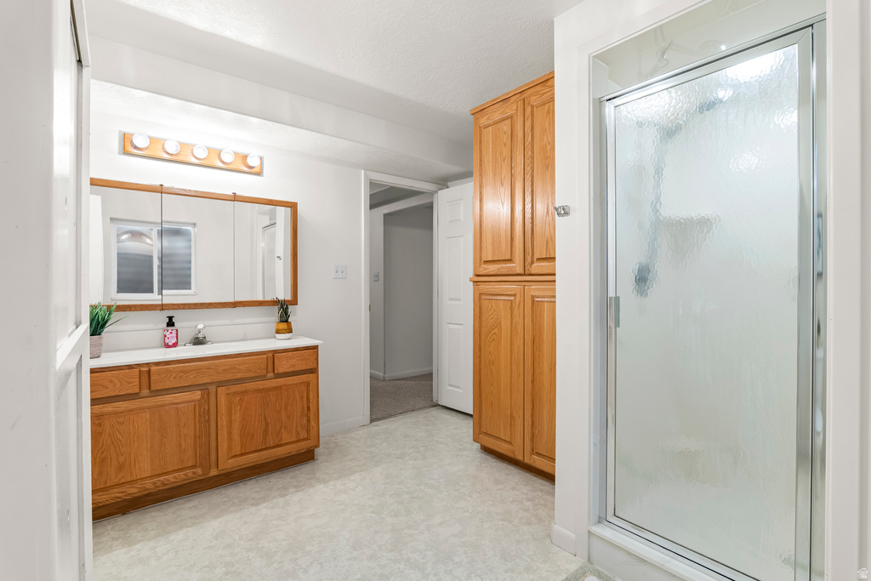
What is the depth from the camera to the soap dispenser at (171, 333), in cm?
228.1
